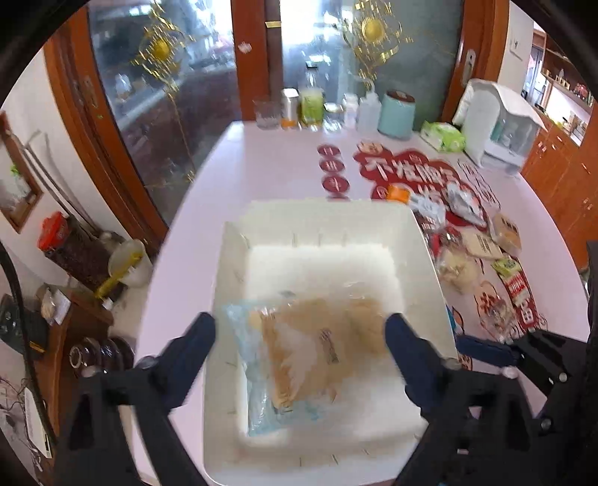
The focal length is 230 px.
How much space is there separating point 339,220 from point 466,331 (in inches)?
10.36

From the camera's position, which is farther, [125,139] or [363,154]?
[125,139]

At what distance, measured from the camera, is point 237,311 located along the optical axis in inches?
10.02

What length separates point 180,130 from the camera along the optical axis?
0.691m

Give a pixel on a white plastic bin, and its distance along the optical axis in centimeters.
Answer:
[329,224], 31.9 centimeters

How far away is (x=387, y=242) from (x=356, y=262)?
0.061m

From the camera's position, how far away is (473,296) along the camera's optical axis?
0.299 metres

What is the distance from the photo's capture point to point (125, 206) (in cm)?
90.0

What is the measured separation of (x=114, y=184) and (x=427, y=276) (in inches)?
47.40

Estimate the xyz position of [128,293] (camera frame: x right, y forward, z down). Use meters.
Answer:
(-0.992, 1.067, 0.233)

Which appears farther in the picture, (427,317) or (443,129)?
(443,129)

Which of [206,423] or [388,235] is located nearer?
[206,423]

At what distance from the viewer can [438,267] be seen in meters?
0.315

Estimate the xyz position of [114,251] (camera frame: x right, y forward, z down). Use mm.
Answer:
(-1053, 1015, -12)

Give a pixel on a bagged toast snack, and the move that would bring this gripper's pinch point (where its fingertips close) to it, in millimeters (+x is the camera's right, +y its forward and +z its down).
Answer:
(299, 355), offset (2, 99, 74)

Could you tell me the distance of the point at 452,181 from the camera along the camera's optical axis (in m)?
0.475

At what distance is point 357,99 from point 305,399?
696 mm

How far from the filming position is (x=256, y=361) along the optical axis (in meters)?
0.225

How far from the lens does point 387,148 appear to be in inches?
21.42
